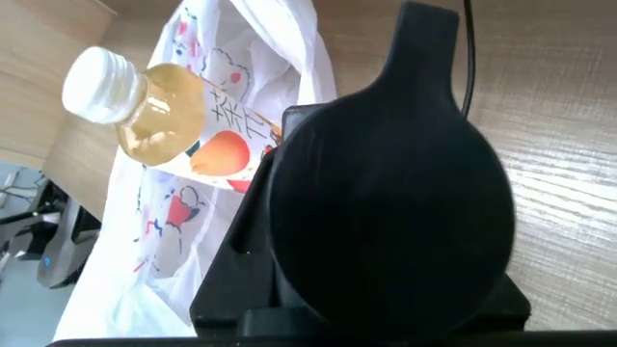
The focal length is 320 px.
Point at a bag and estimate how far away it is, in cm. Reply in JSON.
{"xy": [178, 221], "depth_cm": 34.3}
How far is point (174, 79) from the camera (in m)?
0.199
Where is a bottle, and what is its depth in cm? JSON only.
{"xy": [189, 133], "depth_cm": 20.0}
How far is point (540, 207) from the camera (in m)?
0.204
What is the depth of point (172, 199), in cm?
33.2
